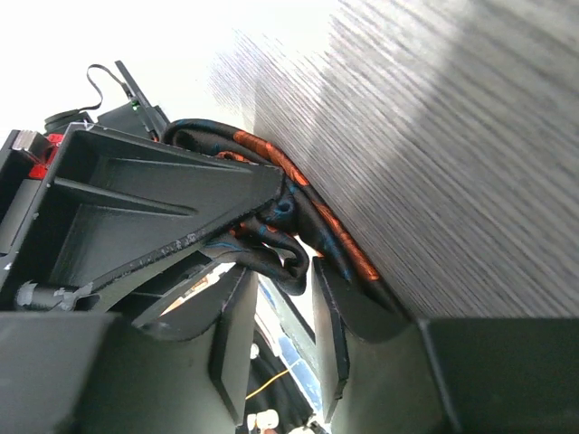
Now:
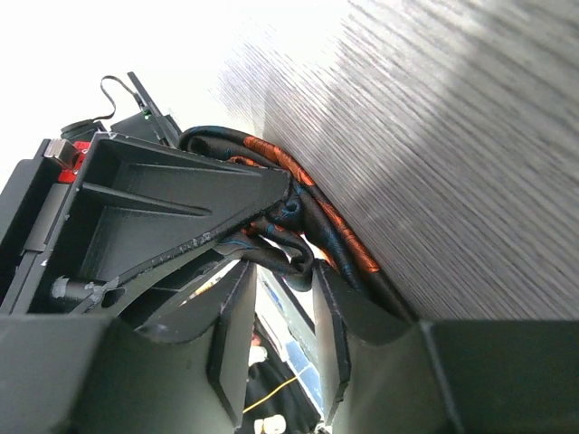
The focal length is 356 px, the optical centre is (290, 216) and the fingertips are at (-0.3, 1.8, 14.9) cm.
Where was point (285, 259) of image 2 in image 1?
[278, 262]
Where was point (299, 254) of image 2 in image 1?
[293, 256]
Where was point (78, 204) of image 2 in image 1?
[48, 202]
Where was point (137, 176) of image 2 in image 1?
[117, 172]
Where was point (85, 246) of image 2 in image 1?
[57, 248]
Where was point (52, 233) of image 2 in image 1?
[18, 234]
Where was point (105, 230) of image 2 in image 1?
[80, 230]
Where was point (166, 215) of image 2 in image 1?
[148, 215]
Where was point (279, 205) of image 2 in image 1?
[270, 205]
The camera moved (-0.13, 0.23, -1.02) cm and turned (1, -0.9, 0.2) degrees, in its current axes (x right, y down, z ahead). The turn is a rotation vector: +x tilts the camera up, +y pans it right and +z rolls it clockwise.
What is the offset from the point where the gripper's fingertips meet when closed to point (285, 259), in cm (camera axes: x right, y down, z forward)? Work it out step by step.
Same point in image 1: (278, 262)
Lens distortion: small
Corrected for the turn = (278, 262) rotated by (-1, 0.9, -0.2) degrees = (284, 268)
Parallax in y = 268 - 259 = 9 px, too small to triangulate
Estimated depth ≈ 13.7 cm
Right of the camera = (x - centre x) × depth / focal length = (285 - 290) × 13.7 / 356 = -0.2 cm
Down from the camera = (y - centre y) × depth / focal length = (259 - 216) × 13.7 / 356 = 1.7 cm
Offset = (right, down, depth) - fingertips = (-0.2, 1.7, 13.7) - (-0.3, 1.8, 14.9) = (0.1, -0.1, -1.2) cm
Is that point where the fingertips would close? maybe
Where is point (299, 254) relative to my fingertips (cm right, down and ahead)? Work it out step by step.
Same point in image 1: (293, 256)
Lens distortion: small
Corrected for the turn = (293, 256) rotated by (-1, 0.9, -0.2) degrees = (299, 262)
Parallax in y = 262 - 254 = 8 px, too small to triangulate
Estimated depth ≈ 13.8 cm
Right of the camera = (x - centre x) × depth / focal length = (299 - 290) × 13.8 / 356 = 0.3 cm
Down from the camera = (y - centre y) × depth / focal length = (254 - 216) × 13.8 / 356 = 1.5 cm
Offset = (right, down, depth) - fingertips = (0.3, 1.5, 13.8) - (-0.3, 1.8, 14.9) = (0.6, -0.3, -1.1) cm
Is that point where the fingertips would close? maybe
